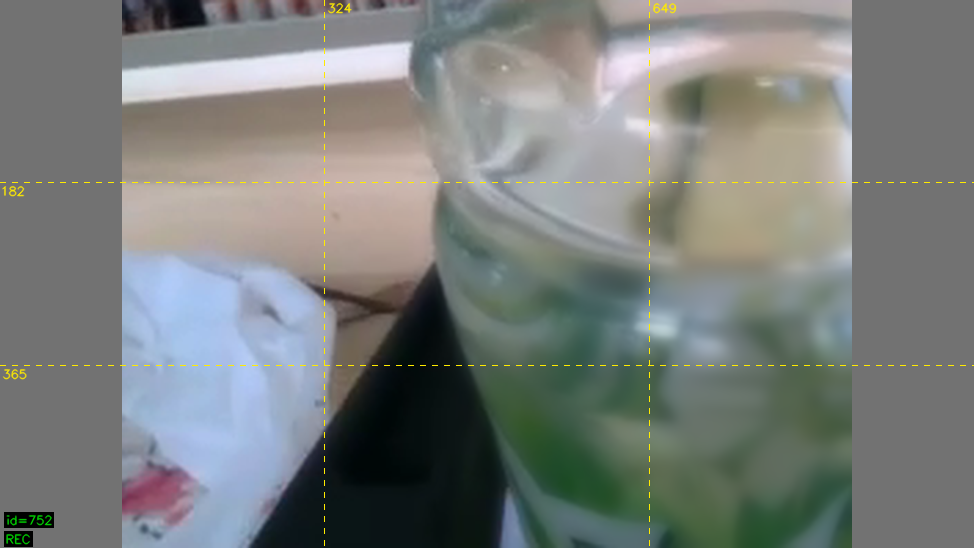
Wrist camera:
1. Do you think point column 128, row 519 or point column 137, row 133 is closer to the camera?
point column 128, row 519
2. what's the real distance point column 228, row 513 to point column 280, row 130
32.5 centimetres
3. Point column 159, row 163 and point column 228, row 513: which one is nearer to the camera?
point column 228, row 513
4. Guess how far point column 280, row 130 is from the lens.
62.0 centimetres
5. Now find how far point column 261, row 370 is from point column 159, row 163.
28.2 centimetres
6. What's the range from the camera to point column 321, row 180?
62.9 centimetres
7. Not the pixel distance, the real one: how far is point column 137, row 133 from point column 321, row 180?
12.3 centimetres
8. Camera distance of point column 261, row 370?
42.5 centimetres
